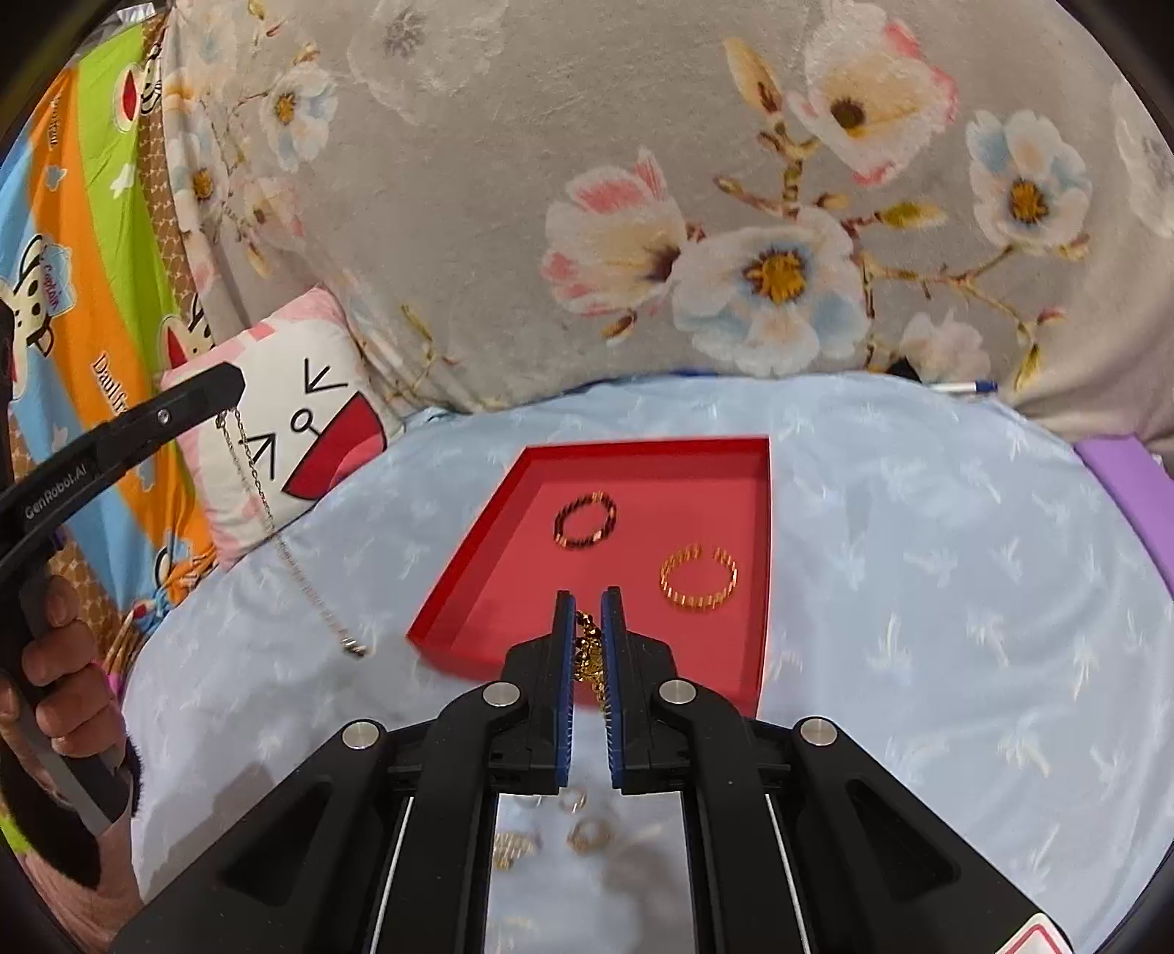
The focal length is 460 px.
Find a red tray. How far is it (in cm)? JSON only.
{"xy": [679, 494], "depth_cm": 41.9}
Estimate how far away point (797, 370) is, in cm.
49.4
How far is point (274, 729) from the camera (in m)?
0.295
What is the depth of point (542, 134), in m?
0.348
